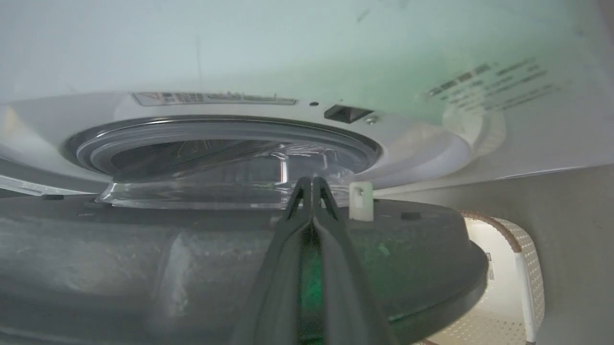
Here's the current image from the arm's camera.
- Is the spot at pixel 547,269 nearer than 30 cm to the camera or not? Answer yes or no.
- No
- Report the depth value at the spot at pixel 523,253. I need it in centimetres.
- Depth: 31.3 cm.
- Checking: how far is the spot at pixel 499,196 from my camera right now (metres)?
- About 0.448 m.
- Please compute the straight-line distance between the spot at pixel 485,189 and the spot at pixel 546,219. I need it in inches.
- Roughly 4.1 in in a straight line.
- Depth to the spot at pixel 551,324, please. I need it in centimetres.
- 37.1 cm or so.
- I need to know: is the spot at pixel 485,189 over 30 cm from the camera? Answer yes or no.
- Yes
